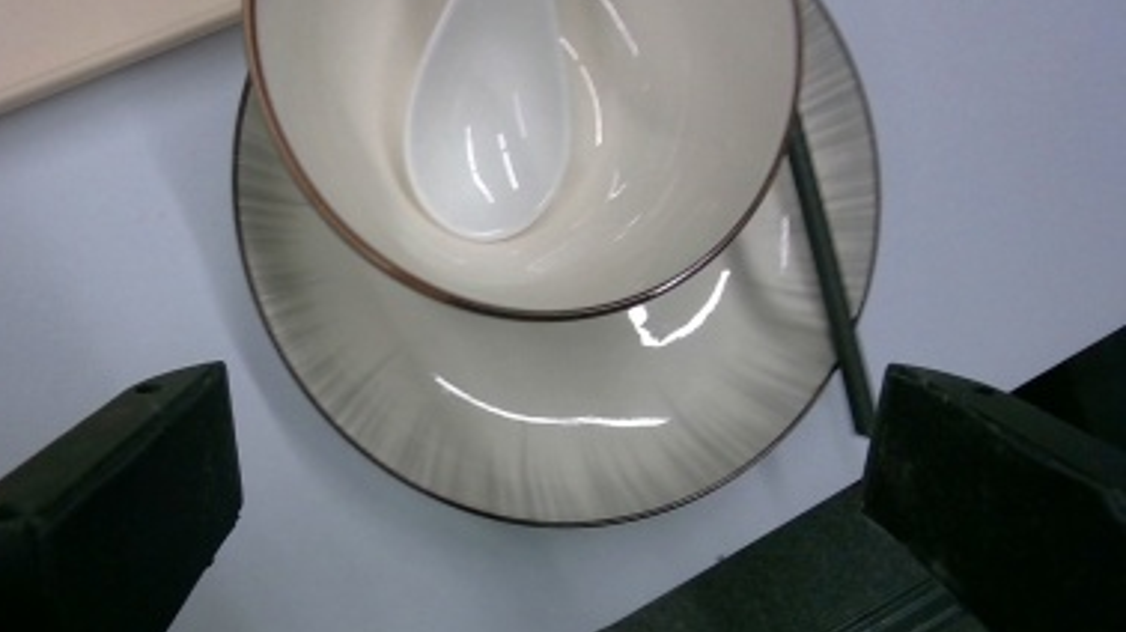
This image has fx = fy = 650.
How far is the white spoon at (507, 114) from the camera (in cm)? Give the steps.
Actual size: about 4.2 cm
Edge pixels: (409, 114), (570, 114)
Size in pixels = 570 - 409 = 161 px
Depth = focal length * actual size / size in pixels = 650 * 4.2 / 161 = 17.0 cm
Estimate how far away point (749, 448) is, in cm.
18.9
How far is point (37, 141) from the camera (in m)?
0.18
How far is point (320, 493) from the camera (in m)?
0.20
